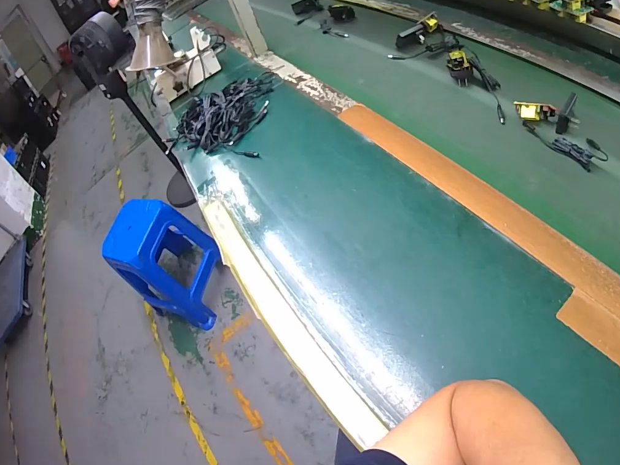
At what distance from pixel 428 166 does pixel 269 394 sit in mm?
1000

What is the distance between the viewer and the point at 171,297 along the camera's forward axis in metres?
1.397

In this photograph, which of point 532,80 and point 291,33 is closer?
point 532,80

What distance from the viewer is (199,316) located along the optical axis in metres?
1.424

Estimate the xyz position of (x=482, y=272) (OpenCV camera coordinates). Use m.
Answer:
(0.197, 0.050, 0.406)

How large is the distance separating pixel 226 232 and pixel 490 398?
44.1 cm

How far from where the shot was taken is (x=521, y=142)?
480 millimetres

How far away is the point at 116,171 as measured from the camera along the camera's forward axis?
2.504 m

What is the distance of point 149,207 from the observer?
1.286 metres

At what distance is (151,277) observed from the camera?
4.207ft

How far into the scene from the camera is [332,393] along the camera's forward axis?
15.32 inches

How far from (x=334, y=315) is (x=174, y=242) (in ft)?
4.517

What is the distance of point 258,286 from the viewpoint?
50.5 cm

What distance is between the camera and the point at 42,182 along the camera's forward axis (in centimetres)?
280.1

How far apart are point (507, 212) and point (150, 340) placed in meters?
1.536

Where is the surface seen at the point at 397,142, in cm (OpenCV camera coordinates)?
(13.5, -14.0, 57.0)

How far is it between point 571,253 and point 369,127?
38.1 centimetres

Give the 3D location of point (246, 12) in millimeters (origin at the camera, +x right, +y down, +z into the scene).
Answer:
(-189, -545, 841)

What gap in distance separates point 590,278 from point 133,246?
4.079 ft
